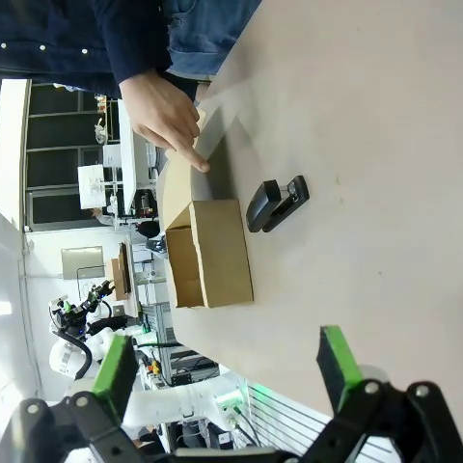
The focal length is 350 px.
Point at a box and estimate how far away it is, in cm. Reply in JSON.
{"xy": [206, 248], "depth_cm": 57.1}
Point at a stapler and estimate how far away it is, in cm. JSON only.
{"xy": [273, 203], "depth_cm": 40.7}
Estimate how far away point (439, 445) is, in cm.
6.4
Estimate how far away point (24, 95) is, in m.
5.948
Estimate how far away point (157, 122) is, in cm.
45.7
